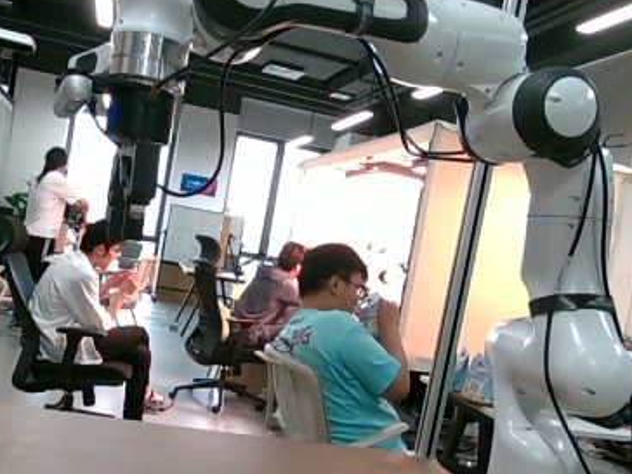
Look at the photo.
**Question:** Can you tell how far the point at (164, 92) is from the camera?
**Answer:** About 0.69 m.

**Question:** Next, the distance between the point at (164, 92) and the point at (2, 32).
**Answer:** About 0.76 m.

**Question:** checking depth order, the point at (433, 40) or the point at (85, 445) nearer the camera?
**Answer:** The point at (433, 40).

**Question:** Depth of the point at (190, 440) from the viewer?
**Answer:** About 1.38 m.

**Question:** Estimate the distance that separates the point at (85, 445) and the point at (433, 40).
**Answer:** About 0.95 m.

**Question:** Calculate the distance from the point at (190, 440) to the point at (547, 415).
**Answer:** About 0.78 m.

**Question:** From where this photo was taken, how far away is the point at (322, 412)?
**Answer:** About 2.00 m.

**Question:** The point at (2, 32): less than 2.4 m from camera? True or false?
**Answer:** True.

